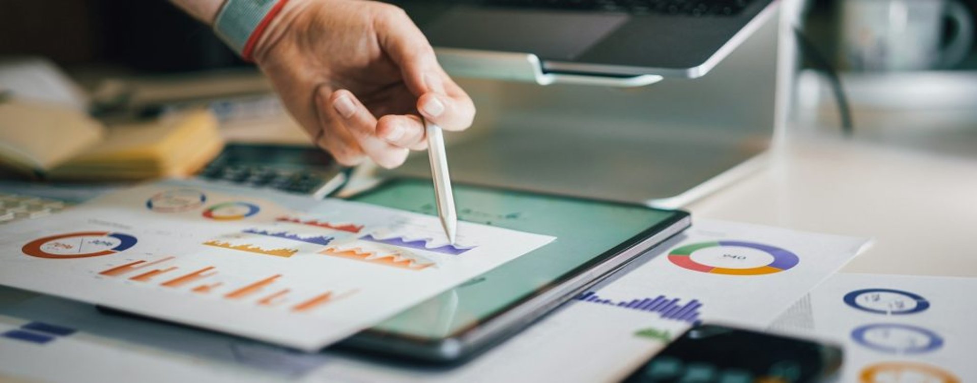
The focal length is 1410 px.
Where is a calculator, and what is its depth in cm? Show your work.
Pixel: (278, 169)
Endpoints: (209, 163), (348, 175)
Apparent span = √((348 − 209)² + (175 − 163)²) = 140 px
Real span ≈ 10.2 cm
Distance = focal length × real span ÷ apparent span = 1410 × 10.2 ÷ 140 = 102.7 cm
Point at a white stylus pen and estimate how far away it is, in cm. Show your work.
Pixel: (441, 180)
Endpoints: (430, 121), (452, 243)
Apparent span = √((452 − 430)² + (243 − 121)²) = 124 px
Real span ≈ 7.3 cm
Distance = focal length × real span ÷ apparent span = 1410 × 7.3 ÷ 124 = 83.0 cm
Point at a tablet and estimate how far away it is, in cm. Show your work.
Pixel: (516, 278)
Endpoints: (340, 346), (680, 211)
Apparent span = √((680 − 340)² + (346 − 211)²) = 366 px
Real span ≈ 20.4 cm
Distance = focal length × real span ÷ apparent span = 1410 × 20.4 ÷ 366 = 78.6 cm
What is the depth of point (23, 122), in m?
1.082
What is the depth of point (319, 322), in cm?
69.5
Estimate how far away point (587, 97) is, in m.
1.212
